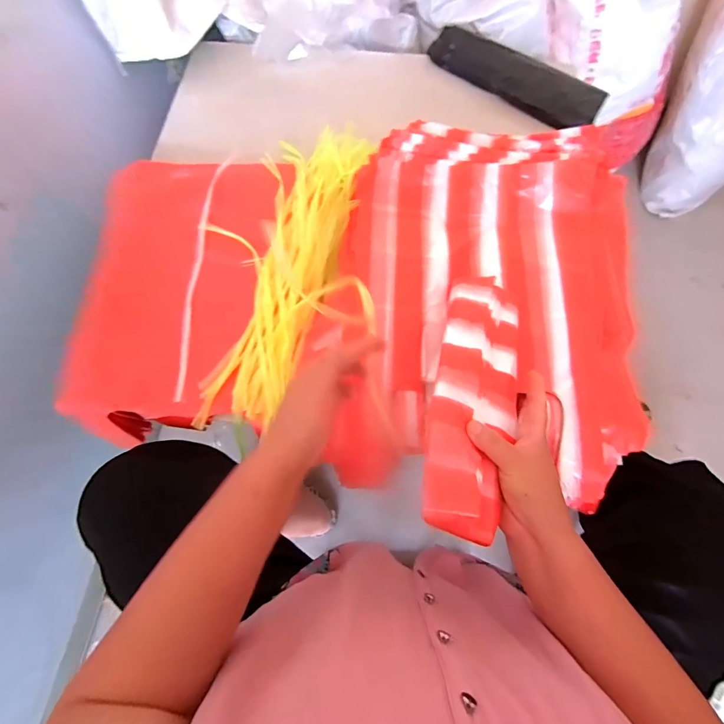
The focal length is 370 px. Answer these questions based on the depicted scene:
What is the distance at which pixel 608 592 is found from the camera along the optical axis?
31.8 centimetres

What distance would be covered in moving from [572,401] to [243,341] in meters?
0.447

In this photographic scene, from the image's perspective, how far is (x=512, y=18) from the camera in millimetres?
748

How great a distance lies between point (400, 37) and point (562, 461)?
2.937 ft

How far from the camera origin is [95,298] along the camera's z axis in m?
0.534

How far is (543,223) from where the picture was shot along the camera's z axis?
528mm

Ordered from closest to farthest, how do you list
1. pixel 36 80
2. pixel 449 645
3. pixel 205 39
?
1. pixel 449 645
2. pixel 36 80
3. pixel 205 39

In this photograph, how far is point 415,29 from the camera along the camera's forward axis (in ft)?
2.641

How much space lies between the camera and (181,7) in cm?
68.3

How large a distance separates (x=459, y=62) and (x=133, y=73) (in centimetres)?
64.7

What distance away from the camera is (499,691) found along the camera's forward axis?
0.825 ft

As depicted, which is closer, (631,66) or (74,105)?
(74,105)

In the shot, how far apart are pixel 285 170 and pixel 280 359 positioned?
35.1cm

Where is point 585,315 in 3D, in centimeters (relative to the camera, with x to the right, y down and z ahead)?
(29.5, -6.2, 48.5)

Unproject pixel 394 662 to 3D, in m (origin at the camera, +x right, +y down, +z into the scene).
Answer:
(0.024, 0.218, 0.268)

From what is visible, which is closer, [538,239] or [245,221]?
[538,239]

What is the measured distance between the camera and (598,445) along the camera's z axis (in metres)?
0.447

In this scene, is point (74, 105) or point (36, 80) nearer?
point (36, 80)

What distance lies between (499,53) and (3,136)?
831 mm

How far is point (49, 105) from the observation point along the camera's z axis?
603 mm

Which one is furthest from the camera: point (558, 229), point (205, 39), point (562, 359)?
point (205, 39)

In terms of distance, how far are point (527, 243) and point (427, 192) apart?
16.0 centimetres

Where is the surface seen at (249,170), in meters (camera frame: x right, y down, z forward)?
(-0.196, -0.333, 0.639)
